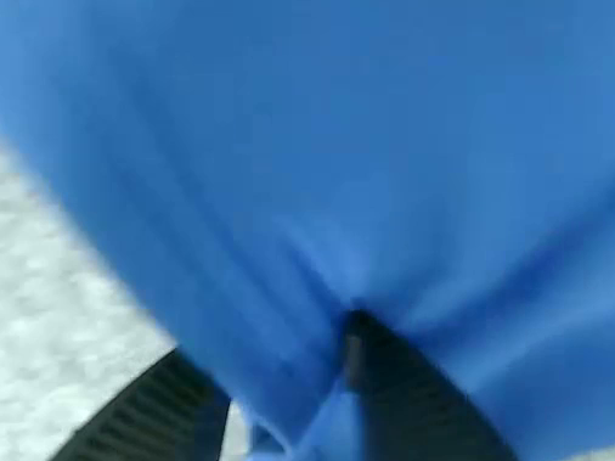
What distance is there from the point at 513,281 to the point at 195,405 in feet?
0.217

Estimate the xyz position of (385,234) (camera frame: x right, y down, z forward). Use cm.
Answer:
(1.4, 0.1, 10.1)

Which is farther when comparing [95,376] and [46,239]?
[95,376]

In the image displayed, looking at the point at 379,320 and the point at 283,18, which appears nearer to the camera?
the point at 283,18

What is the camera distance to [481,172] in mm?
96

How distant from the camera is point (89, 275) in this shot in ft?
0.322

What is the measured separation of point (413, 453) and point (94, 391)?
0.070 meters

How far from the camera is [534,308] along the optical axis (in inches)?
4.54

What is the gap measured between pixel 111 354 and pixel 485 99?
8.5cm

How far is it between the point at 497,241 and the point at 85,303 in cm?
7.9

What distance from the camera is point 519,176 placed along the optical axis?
97mm

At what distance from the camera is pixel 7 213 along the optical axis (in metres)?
0.090

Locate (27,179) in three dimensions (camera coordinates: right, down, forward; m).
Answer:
(-0.045, -0.008, 0.087)

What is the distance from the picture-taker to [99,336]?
0.107 m

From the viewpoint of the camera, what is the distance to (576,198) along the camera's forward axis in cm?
10.1

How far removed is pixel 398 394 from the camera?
97 millimetres

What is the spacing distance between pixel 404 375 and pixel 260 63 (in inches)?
2.40

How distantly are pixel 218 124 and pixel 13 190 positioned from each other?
3.5 centimetres

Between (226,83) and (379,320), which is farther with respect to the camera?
(379,320)

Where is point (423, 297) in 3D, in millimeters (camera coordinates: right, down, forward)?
(24, 14, 112)

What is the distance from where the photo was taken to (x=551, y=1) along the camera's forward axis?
0.082 metres
